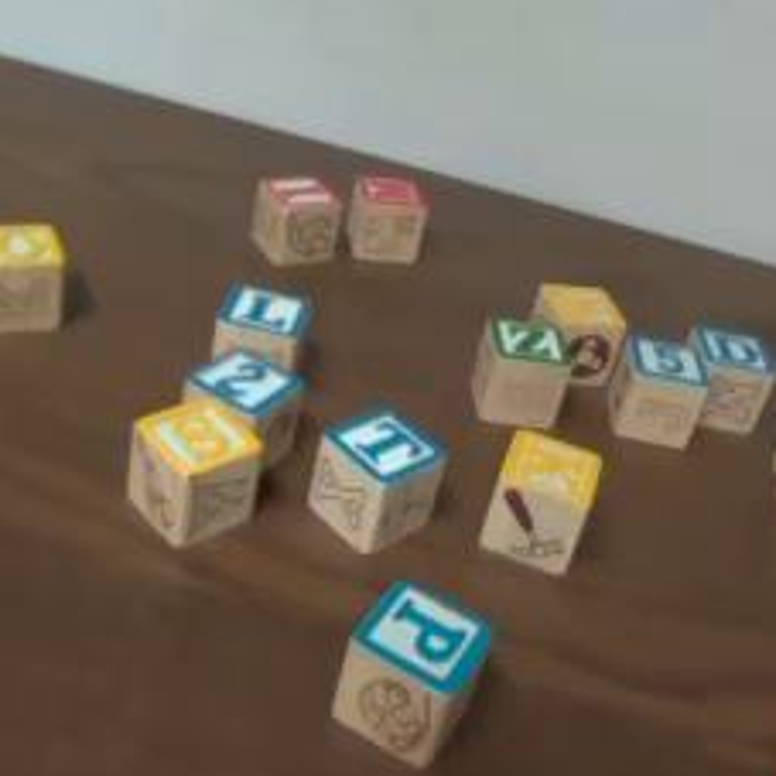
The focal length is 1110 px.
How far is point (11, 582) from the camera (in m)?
0.319
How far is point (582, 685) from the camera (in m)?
0.329
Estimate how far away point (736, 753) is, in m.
0.318
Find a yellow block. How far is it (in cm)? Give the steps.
Position in the image: (552, 470)
Opposite edges: (511, 454), (595, 483)
Span in pixels = sqrt((595 - 511)^2 + (483 - 454)^2) = 89 px
Actual span ≈ 2.8 cm
Depth = focal length * actual span / span in pixels = 1110 * 2.8 / 89 = 34.9 cm
